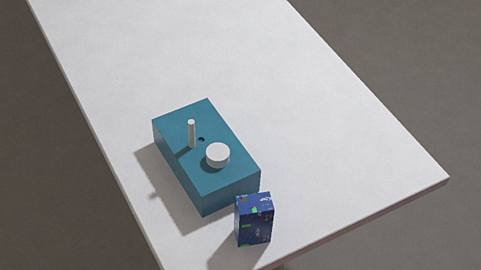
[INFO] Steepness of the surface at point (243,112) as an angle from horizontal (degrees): 0
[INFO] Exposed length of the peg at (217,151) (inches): 0.8
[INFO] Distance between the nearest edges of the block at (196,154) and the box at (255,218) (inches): 1.9
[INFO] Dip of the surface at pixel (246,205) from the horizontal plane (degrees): 0
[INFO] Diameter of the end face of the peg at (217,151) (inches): 1.7
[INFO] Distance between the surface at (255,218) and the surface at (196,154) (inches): 7.1
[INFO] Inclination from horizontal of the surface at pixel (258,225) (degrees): 90
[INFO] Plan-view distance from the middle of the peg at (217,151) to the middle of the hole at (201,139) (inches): 2.1
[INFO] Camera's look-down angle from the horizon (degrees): 50
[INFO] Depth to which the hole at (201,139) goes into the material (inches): 0.2
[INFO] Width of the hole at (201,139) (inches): 0.5
